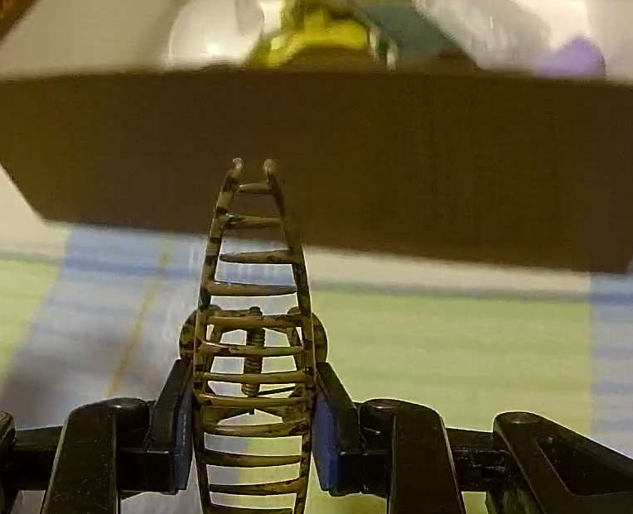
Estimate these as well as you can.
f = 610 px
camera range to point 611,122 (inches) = 8.1
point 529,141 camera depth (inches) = 8.8
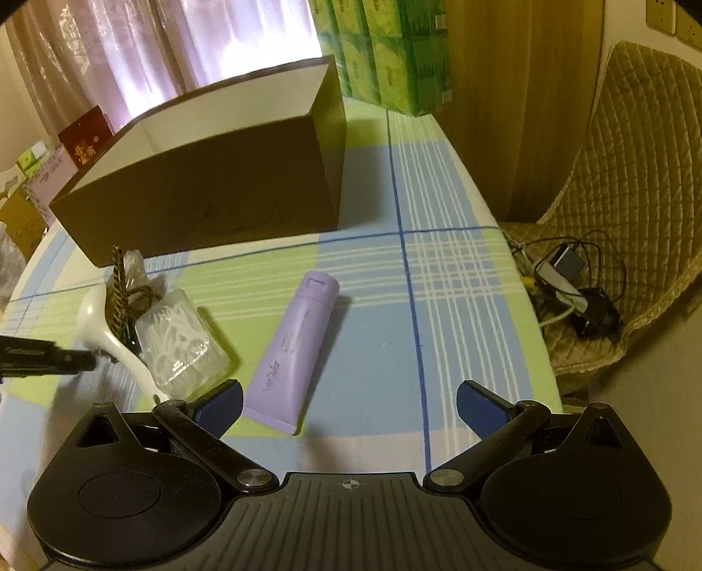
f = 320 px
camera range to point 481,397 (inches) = 4.3
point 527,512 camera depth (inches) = 1.7
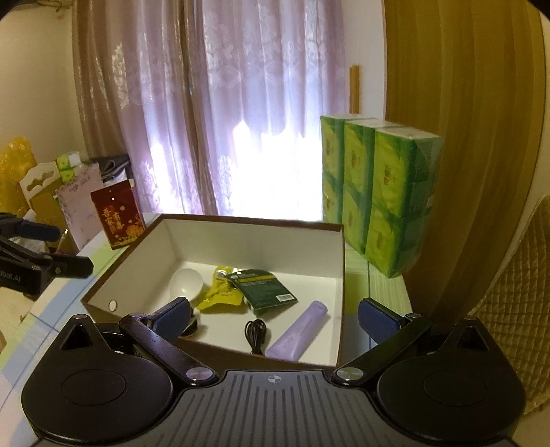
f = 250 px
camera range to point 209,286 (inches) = 18.5
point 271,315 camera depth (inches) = 16.1
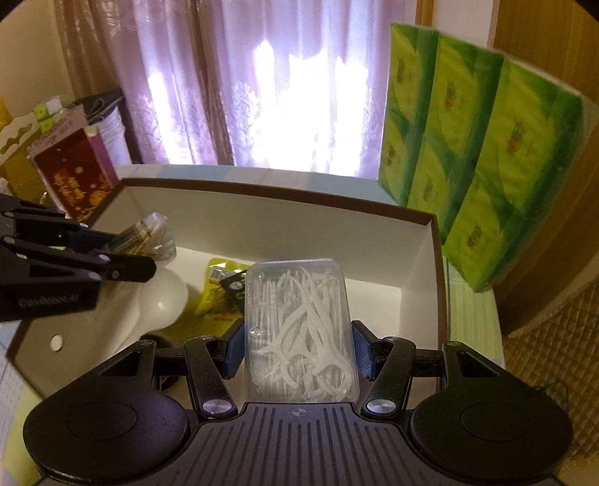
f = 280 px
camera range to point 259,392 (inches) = 4.3
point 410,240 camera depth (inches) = 9.8
